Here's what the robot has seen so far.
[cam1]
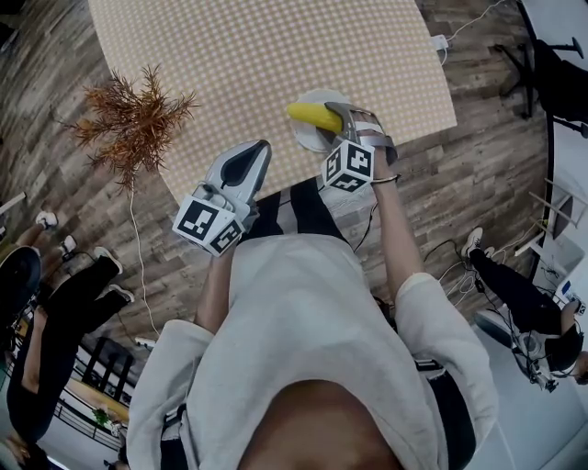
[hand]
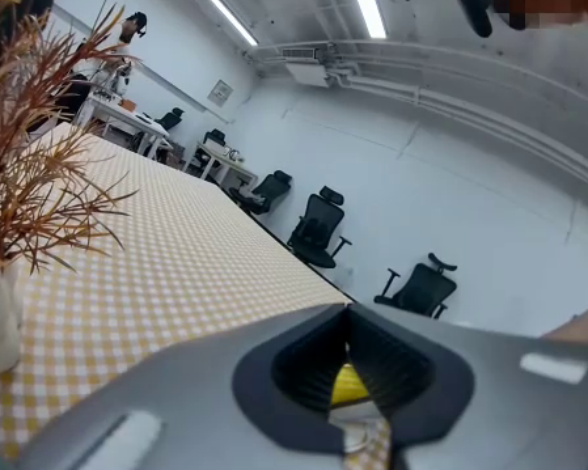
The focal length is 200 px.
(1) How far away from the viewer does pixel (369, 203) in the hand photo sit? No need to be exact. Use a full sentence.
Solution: Pixel (369, 203) in the hand photo has a depth from the camera of 2.4 m.
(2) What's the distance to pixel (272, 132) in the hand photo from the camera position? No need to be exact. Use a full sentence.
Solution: Pixel (272, 132) in the hand photo lies at roughly 3.7 m from the camera.
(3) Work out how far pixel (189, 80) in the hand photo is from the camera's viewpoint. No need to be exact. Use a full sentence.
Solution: The z-distance from the camera to pixel (189, 80) in the hand photo is 3.5 m.
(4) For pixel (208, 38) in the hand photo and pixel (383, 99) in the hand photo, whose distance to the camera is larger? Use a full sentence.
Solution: For pixel (208, 38) in the hand photo versus pixel (383, 99) in the hand photo, the deeper object is pixel (208, 38) in the hand photo.
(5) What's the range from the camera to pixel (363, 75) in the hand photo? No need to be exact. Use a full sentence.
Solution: By my estimate, pixel (363, 75) in the hand photo is 2.4 m from the camera.
